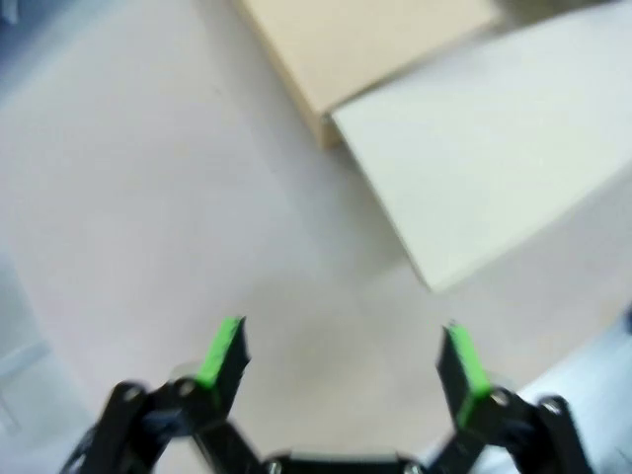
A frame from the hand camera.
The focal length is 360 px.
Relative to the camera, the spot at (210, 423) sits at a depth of 3 in.
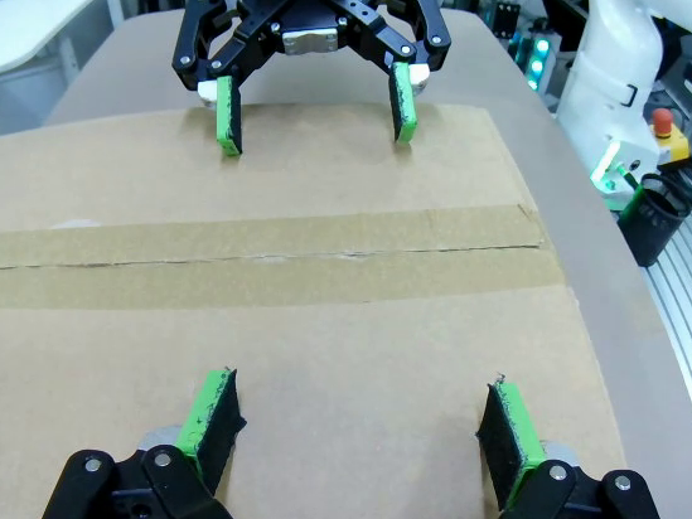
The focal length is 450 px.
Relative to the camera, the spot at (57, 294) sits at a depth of 7 in.
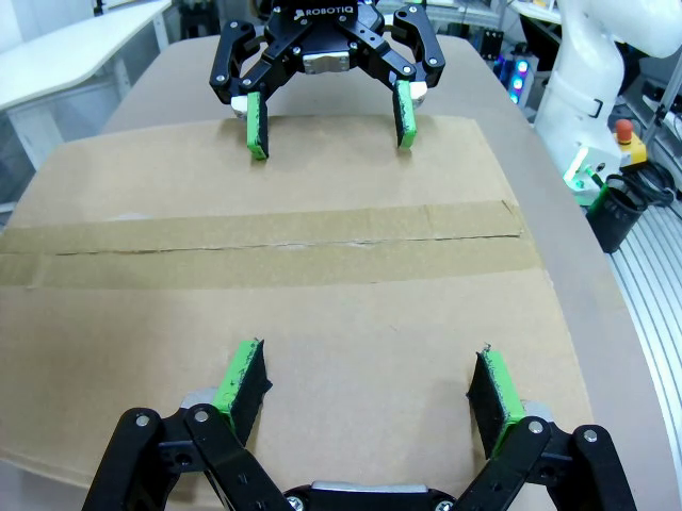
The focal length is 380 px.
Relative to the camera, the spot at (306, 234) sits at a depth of 8 in.
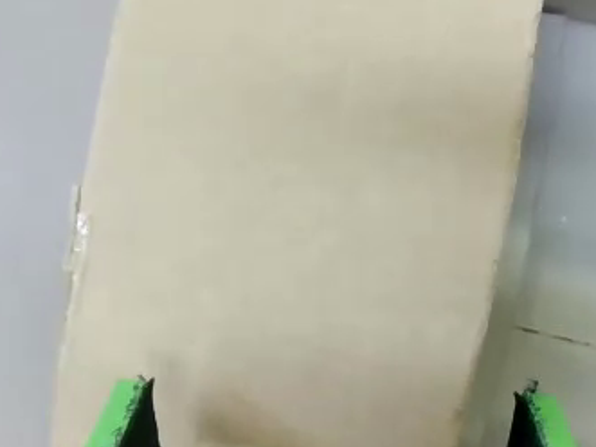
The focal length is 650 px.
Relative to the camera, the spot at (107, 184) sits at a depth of 7 in.
